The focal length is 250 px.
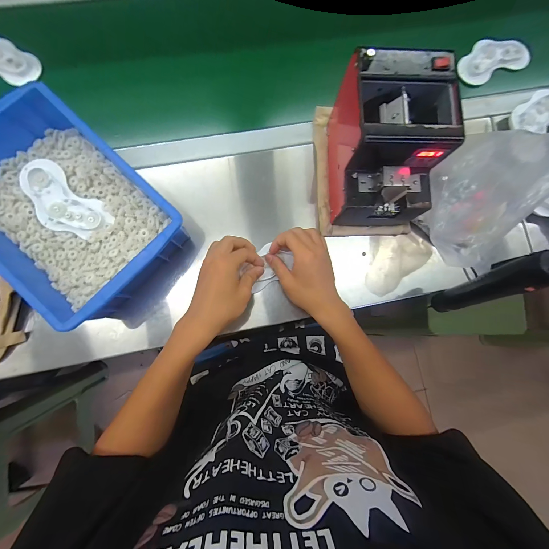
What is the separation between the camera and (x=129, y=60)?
0.500 meters

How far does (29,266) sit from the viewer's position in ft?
1.169

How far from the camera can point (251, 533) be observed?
188 mm

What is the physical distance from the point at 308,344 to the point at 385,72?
46.0 cm

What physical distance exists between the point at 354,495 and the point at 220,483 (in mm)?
116

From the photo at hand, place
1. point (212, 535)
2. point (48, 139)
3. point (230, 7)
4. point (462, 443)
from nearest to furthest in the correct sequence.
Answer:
1. point (212, 535)
2. point (462, 443)
3. point (48, 139)
4. point (230, 7)

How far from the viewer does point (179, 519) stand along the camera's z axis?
0.668 ft

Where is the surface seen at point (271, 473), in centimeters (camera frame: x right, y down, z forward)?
(-0.3, 19.2, 24.4)

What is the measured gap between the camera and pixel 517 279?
30.9 cm

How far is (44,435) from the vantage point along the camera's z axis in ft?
3.836

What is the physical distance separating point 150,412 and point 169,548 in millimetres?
147

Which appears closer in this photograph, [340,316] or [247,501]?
[247,501]

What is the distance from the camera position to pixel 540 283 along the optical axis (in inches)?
11.19

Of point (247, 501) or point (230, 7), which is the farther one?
point (230, 7)

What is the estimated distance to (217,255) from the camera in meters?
0.334

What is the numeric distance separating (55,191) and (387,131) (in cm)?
47.6

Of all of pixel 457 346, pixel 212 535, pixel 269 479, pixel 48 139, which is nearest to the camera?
pixel 212 535

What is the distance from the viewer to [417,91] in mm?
371

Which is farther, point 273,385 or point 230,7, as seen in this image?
point 230,7

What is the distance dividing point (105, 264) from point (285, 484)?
1.182 feet

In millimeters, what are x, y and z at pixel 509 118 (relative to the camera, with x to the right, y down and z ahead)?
(444, -295, 479)

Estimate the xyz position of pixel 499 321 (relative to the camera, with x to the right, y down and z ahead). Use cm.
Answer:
(71.2, 15.0, 80.4)

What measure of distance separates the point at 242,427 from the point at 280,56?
69.9 centimetres
